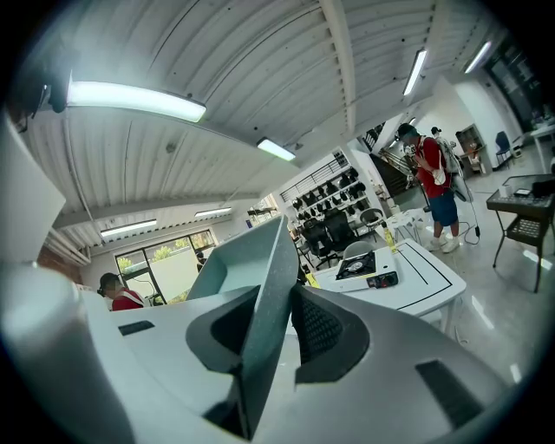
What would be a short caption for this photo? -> Gripper's view of a bright workshop
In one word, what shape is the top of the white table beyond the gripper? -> Rectangular
How far off is the spot at pixel (361, 266) from the spot at (344, 270) (feet)? -> Around 0.3 ft.
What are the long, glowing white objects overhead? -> They are ceiling lights.
Is the spot at pixel (361, 266) farther from the camera than the spot at (222, 138), or is it the other way around? -> The spot at (222, 138).
